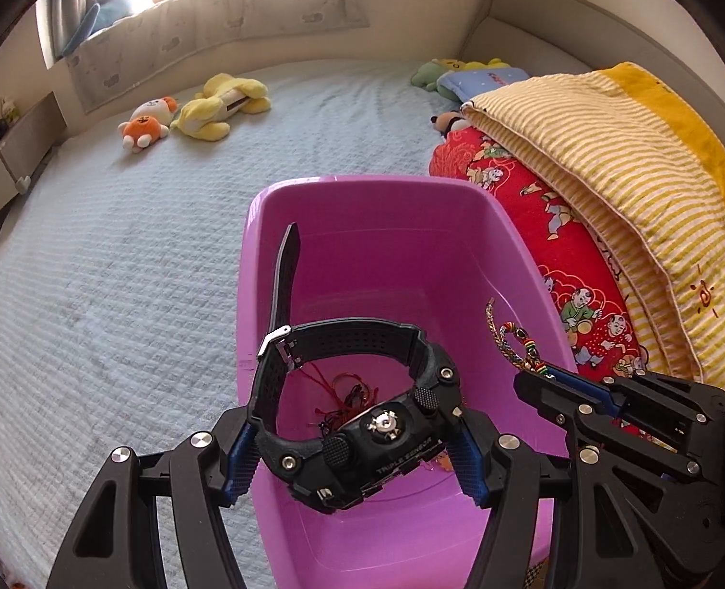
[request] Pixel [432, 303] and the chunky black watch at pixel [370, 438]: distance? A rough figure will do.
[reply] Roughly 362mm in a straight line.
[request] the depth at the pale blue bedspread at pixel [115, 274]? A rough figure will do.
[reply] Maybe 375mm.
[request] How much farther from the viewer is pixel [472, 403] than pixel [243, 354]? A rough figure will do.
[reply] 166mm.
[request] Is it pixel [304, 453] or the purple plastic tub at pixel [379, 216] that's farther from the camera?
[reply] The purple plastic tub at pixel [379, 216] is further away.
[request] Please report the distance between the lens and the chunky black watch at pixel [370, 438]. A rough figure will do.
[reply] Somewhere near 70mm.
